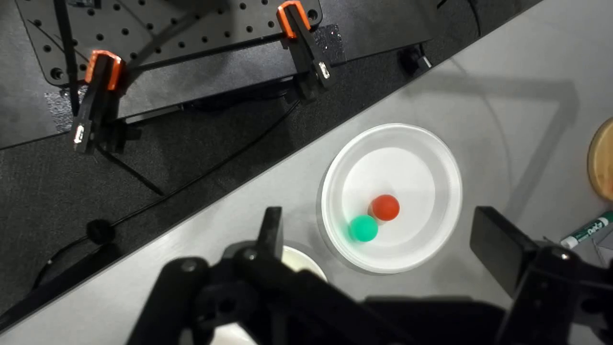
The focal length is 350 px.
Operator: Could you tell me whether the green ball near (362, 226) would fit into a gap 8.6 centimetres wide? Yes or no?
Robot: yes
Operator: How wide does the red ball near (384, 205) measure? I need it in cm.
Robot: About 4.0 centimetres.
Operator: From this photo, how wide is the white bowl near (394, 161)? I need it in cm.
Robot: Around 21.7 centimetres across.
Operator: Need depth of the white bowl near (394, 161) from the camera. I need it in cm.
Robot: About 53.3 centimetres.
